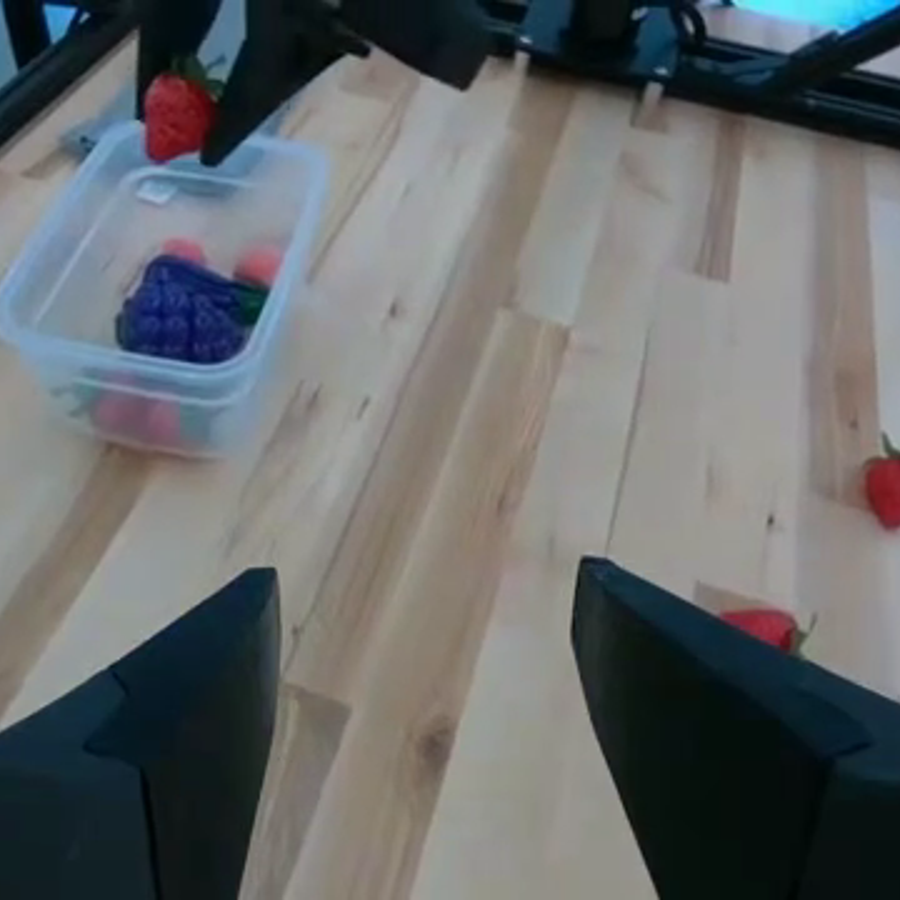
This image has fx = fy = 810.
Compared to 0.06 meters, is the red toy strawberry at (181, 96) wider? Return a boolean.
false
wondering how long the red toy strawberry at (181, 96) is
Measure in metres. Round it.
approx. 0.04 meters
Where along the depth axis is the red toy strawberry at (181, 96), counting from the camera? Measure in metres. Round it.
approx. 0.33 meters
